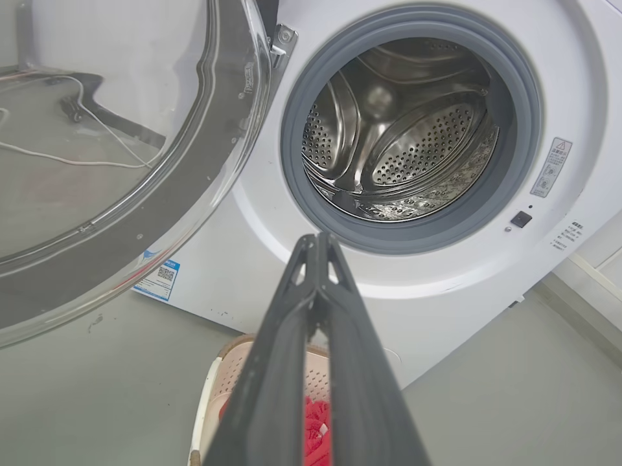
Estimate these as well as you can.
what depth is pixel (475, 102) at
Estimated at 71.6 cm.
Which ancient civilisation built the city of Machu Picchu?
Machu Picchu was built by the Inca.
how far past pixel (151, 389) is pixel (617, 377), depth-wise
73.5 cm more distance.
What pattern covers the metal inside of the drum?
Rows of small round holes
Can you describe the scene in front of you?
I'm facing a white front-loading washing machine with its round door swung open, showing an empty-looking metal drum. Below it, partly hidden behind my gripper, is a light-coloured basket with something red inside. The floor around them is plain grey-green.
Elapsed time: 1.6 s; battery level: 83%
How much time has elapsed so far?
So far, 1.6 s have elapsed.
Give me the range from the camera to the machine at (429, 277).
Somewhere near 53.6 cm.
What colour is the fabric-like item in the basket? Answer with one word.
Red
